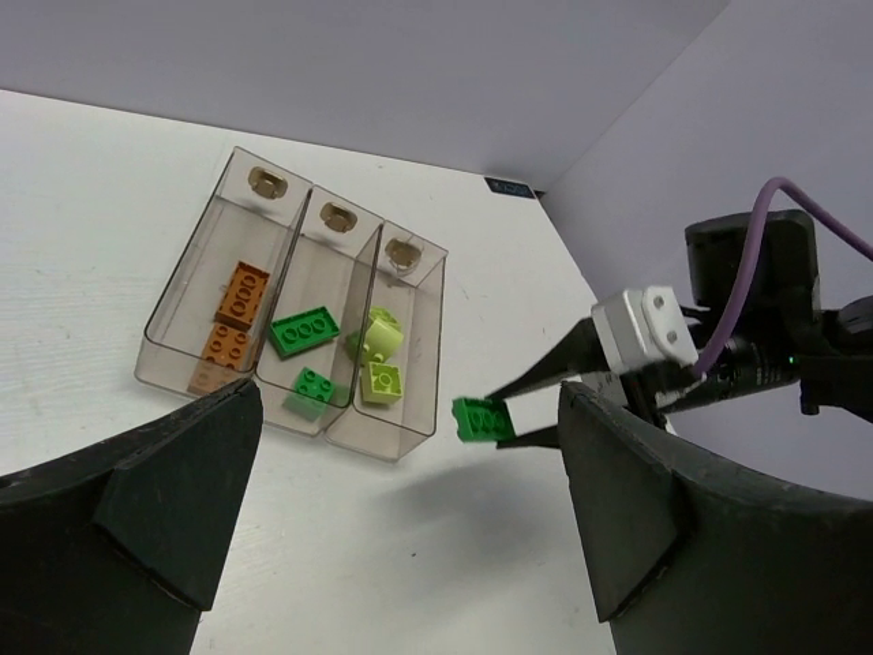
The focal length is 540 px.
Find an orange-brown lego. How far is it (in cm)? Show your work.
Position in the image: (238, 310)
Edge pixels: (227, 290), (258, 304)
Size in the image = √((258 − 227)² + (304 − 290)²) = 34 px
True size ≈ 3.0 cm
Depth = focal length × true size ÷ size in the image = 540 × 3.0 ÷ 34 = 47.6 cm
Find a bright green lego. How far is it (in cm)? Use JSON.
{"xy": [483, 419], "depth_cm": 39.1}
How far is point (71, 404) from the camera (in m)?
0.371
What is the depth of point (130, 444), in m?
0.096
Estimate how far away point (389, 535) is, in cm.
44.5
